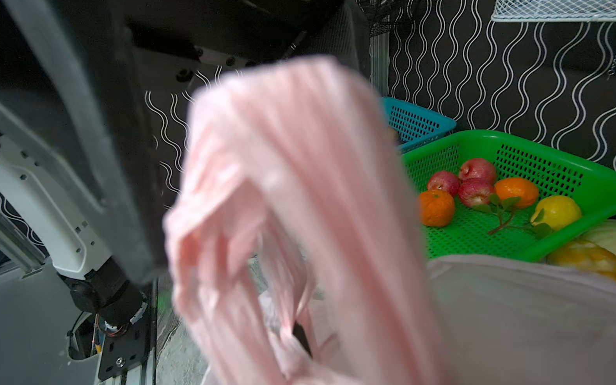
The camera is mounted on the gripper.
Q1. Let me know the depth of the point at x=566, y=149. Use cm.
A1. 49.4 cm.

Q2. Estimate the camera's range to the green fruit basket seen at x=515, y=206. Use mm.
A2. 490 mm.

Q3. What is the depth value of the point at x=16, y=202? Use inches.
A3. 10.7 in.

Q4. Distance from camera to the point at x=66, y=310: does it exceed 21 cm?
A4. Yes.

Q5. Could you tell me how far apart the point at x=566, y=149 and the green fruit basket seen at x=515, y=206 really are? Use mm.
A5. 128 mm.

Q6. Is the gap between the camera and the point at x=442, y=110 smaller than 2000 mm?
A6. Yes.

